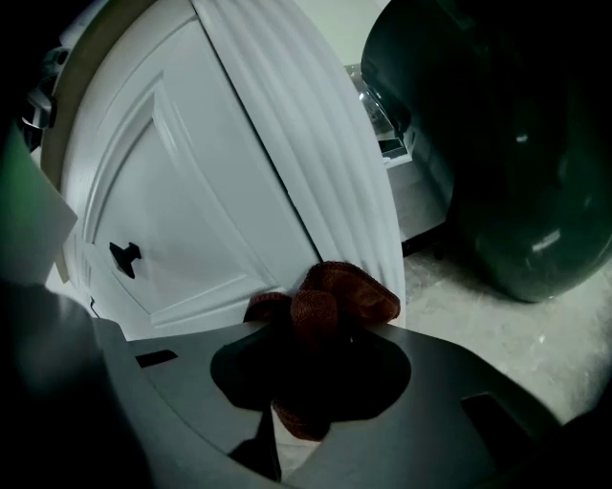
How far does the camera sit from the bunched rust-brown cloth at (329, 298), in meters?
roughly 0.089 meters
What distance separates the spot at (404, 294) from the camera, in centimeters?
roughly 10.6 centimeters
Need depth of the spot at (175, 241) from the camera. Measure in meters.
roughly 0.083 meters
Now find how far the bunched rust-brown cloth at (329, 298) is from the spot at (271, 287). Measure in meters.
roughly 0.042 meters
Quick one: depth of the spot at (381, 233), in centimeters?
roughly 7.8 centimeters
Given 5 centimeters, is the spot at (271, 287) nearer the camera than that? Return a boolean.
false
